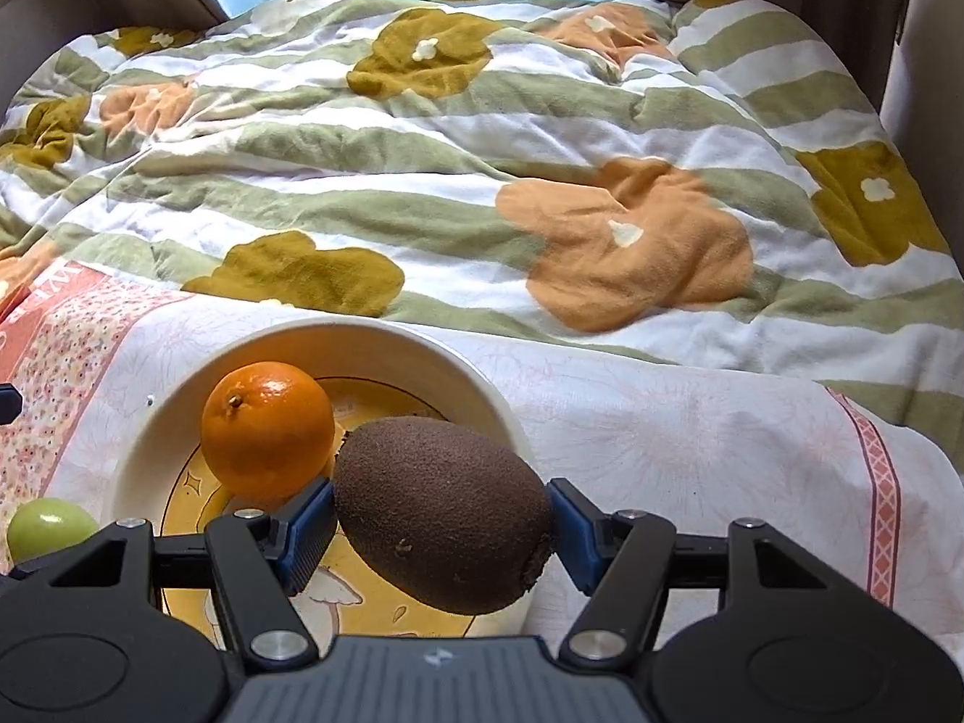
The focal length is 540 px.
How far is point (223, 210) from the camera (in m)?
0.699
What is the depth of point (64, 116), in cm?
85.3
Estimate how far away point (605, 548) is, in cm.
9.7
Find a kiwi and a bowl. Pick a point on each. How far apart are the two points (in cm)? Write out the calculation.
Kiwi: pixel (446, 515), depth: about 11.5 cm
Bowl: pixel (374, 368), depth: about 25.8 cm
Difference across the image: about 4.4 cm
Depth difference = 25.8 - 11.5 = 14.3 cm
Distance = sqrt(difference across the image^2 + depth difference^2) = sqrt(4.4^2 + 14.3^2) = 15.0 cm
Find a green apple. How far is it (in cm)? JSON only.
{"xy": [48, 524], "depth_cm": 20.3}
